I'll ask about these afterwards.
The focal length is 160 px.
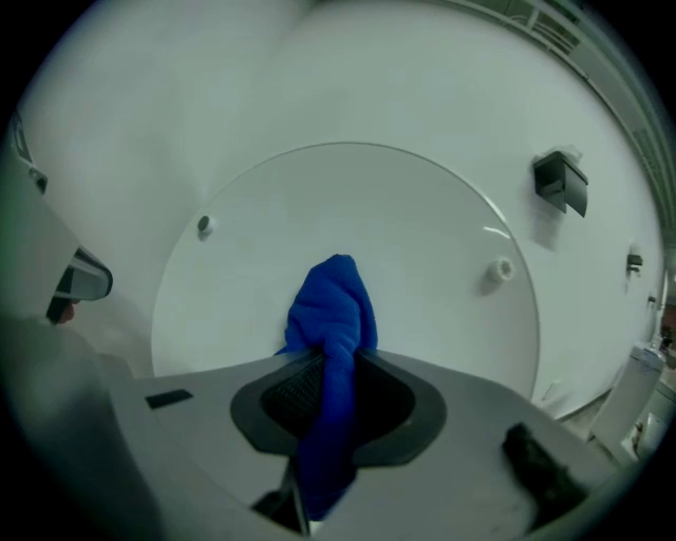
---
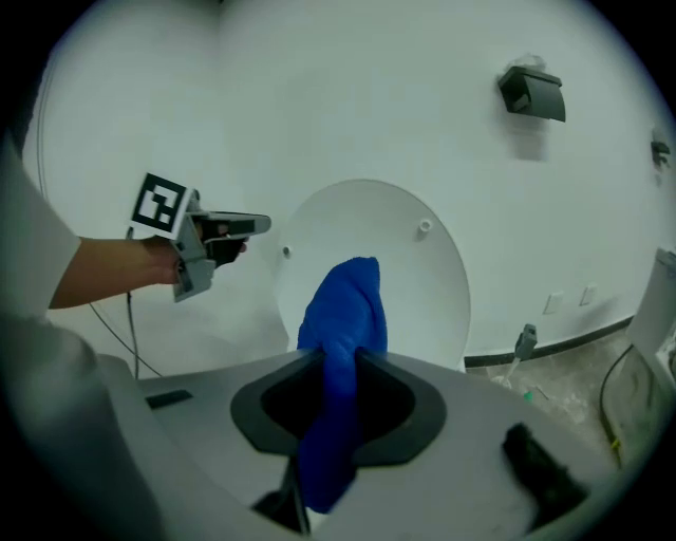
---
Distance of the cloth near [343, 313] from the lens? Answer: 4.2 inches.
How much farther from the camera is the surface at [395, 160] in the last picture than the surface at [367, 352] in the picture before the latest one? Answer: 11.9 inches.
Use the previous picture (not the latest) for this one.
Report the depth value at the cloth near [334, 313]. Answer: 4.2 inches.
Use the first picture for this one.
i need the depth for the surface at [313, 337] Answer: 4.0 inches.
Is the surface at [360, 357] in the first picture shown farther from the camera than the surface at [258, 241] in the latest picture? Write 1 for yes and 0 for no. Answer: 0
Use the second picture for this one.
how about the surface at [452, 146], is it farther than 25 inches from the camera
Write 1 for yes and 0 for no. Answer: 0
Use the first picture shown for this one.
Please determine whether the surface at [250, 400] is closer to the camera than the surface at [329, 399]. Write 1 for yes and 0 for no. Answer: 1
